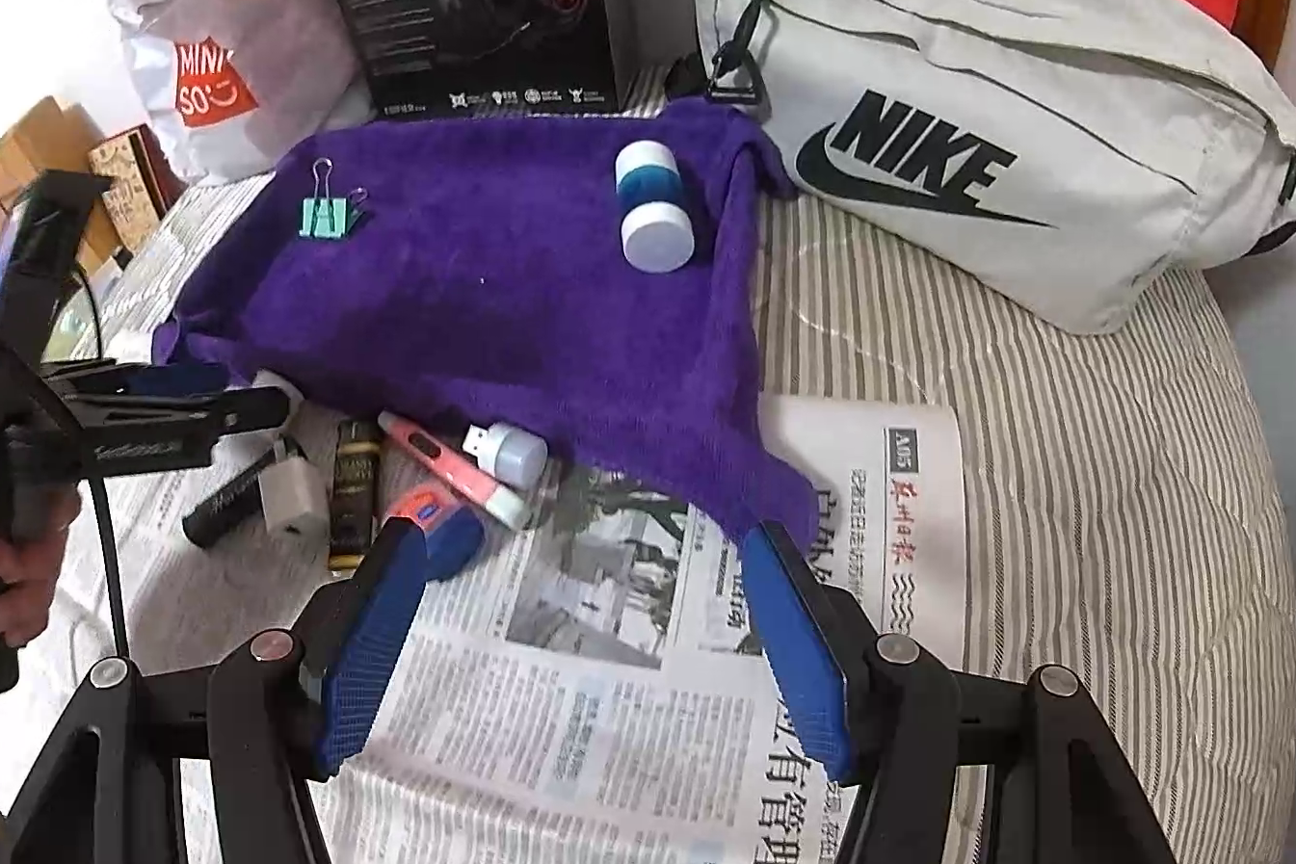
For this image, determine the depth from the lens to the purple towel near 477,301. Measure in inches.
12.3 inches
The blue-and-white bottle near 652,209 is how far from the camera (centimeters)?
28.3 centimeters
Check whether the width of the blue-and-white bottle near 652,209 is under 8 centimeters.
yes
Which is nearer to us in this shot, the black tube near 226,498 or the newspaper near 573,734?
the newspaper
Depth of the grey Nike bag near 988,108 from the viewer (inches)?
8.2 inches
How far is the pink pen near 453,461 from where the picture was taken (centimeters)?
24.5 centimeters
